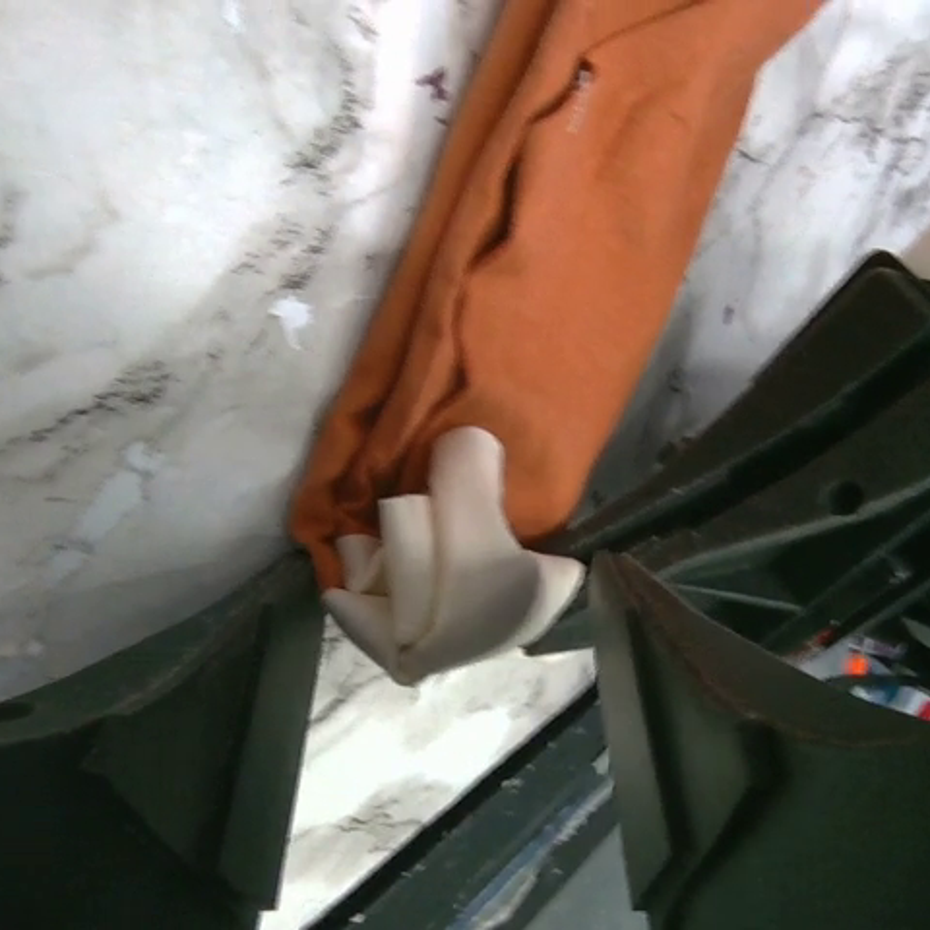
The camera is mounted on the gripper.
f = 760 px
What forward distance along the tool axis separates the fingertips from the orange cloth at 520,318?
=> Ignoring sideways offset, the orange cloth at 520,318 is ahead of the fingertips along the gripper's pointing direction by 4.2 cm.
